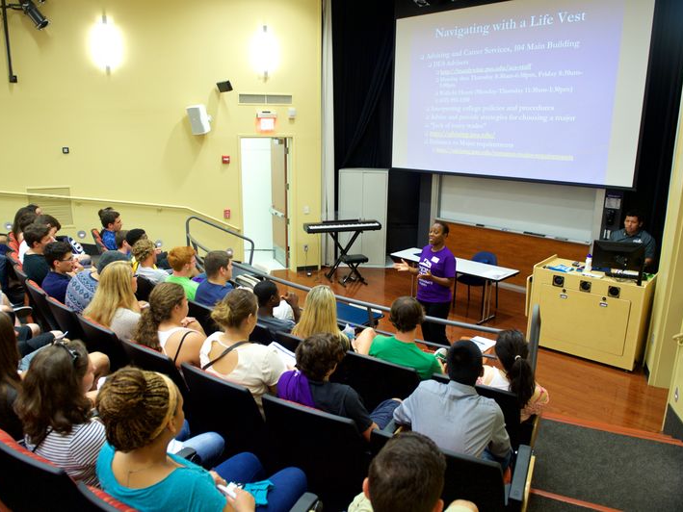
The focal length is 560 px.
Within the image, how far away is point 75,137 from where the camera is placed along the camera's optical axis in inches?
314

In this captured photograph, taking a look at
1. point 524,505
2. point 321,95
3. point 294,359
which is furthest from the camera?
point 321,95

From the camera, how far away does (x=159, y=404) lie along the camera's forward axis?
1.74 m

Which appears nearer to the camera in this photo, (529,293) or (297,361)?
(297,361)

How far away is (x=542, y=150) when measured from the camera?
7.33 metres

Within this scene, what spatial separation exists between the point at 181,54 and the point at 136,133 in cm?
136

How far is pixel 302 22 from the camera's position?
8.76m

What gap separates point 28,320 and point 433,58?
21.0 ft

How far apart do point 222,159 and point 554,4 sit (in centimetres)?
511

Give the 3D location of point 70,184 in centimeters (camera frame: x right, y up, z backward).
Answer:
(-398, 105, -808)

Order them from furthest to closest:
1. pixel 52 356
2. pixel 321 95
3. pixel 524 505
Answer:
pixel 321 95, pixel 524 505, pixel 52 356

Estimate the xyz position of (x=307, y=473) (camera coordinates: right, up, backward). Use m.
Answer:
(-0.17, -1.07, -2.71)

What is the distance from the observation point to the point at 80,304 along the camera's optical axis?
4.04m

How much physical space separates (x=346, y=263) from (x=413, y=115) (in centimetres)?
257

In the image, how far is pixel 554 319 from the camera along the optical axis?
619cm

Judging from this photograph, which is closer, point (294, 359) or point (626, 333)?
point (294, 359)

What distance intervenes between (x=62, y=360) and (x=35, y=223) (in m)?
3.26

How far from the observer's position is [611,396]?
17.3 ft

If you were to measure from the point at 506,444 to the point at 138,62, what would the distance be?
7.57 metres

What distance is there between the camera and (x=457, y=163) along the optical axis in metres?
8.31

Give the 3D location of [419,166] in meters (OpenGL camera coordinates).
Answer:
(1.23, 1.41, -8.81)

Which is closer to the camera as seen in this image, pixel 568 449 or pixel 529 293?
pixel 568 449

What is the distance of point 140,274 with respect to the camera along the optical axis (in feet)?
15.5
